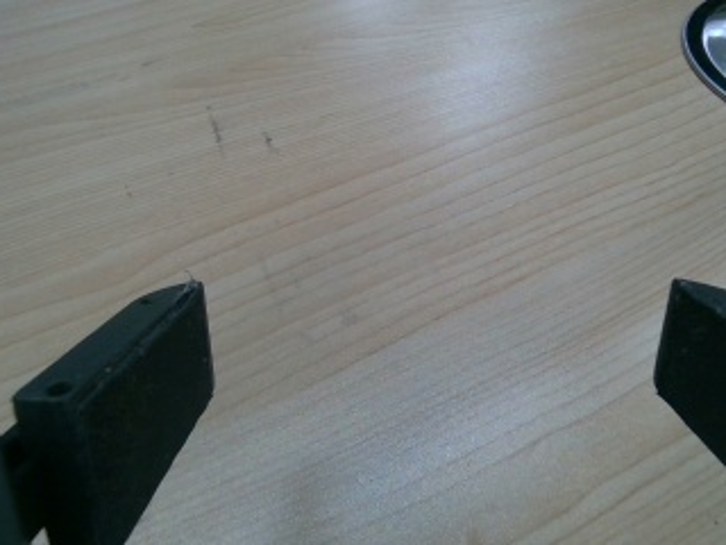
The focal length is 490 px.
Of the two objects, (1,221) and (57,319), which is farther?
(1,221)

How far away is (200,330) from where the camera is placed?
3.68 inches

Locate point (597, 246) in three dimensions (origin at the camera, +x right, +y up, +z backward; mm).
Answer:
(87, 10, -178)

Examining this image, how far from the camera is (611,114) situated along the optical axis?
0.718ft

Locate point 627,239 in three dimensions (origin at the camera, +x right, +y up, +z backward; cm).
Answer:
(9.8, 1.2, -17.9)

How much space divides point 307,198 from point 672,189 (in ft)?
0.480

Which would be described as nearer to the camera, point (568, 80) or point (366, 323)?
point (366, 323)

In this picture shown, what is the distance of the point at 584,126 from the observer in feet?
0.708

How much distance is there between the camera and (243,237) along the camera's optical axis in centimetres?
19.3

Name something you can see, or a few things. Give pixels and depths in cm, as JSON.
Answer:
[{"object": "bare wooden table", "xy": [375, 228], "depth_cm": 19.1}]

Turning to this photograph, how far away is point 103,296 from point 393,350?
0.108 m

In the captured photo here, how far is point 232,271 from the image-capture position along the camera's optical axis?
7.25 inches

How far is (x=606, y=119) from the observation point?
217mm

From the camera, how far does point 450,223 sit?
19.0cm

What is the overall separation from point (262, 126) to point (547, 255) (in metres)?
0.141

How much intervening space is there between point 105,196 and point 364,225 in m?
0.112

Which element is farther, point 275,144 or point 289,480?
point 275,144

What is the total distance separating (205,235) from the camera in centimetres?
19.6
